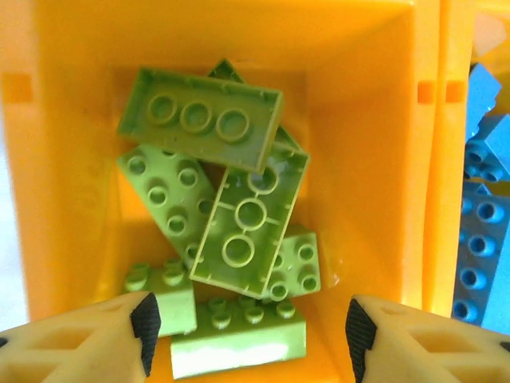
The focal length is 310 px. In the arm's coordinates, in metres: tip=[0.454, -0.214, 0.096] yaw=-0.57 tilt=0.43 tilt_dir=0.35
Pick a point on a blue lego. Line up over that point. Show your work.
Blue lego: at (484, 89)
Where the gripper would land: (227, 266)
Error right in the picture: about 0.129 m
Error up in the picture: about 0.079 m
Picture right, in the arm's axes = (cos(yaw), sin(yaw)) = (cos(-0.57), sin(-0.57)) = (0.842, -0.540)
Picture up, in the arm's axes = (-sin(yaw), cos(yaw)) = (0.540, 0.842)
Move = error right * picture right + error up * picture up = 0.129 * (0.842, -0.540) + 0.079 * (0.540, 0.842) = (0.151, -0.003) m
Target = tip + move = (0.454, -0.214) + (0.151, -0.003) = (0.605, -0.217) m
Length of the move = sqrt(0.151^2 + (-0.003)^2) = 0.151 m
Lined up before moving (within 0.02 m)? 0.151 >= 0.02, so no
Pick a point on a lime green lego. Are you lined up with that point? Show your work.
Lime green lego: at (213, 120)
Where the gripper would land: (227, 266)
Error right in the picture: about -0.005 m
Error up in the picture: about 0.060 m
Picture right, in the arm's axes = (cos(yaw), sin(yaw)) = (cos(-0.57), sin(-0.57)) = (0.842, -0.540)
Picture up, in the arm's axes = (-sin(yaw), cos(yaw)) = (0.540, 0.842)
Move = error right * picture right + error up * picture up = -0.005 * (0.842, -0.540) + 0.060 * (0.540, 0.842) = (0.028, 0.053) m
Target = tip + move = (0.454, -0.214) + (0.028, 0.053) = (0.482, -0.161) m
Length of the move = sqrt(0.028^2 + 0.053^2) = 0.060 m
Lined up (within 0.02 m)? 0.060 >= 0.02, so no
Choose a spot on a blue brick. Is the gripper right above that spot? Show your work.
Blue brick: at (488, 153)
Where the gripper would land: (227, 266)
Error right in the picture: about 0.141 m
Error up in the picture: about 0.047 m
Picture right, in the arm's axes = (cos(yaw), sin(yaw)) = (cos(-0.57), sin(-0.57)) = (0.842, -0.540)
Picture up, in the arm's axes = (-sin(yaw), cos(yaw)) = (0.540, 0.842)
Move = error right * picture right + error up * picture up = 0.141 * (0.842, -0.540) + 0.047 * (0.540, 0.842) = (0.144, -0.037) m
Target = tip + move = (0.454, -0.214) + (0.144, -0.037) = (0.598, -0.251) m
Length of the move = sqrt(0.144^2 + (-0.037)^2) = 0.149 m
Lined up (within 0.02 m)? 0.149 >= 0.02, so no
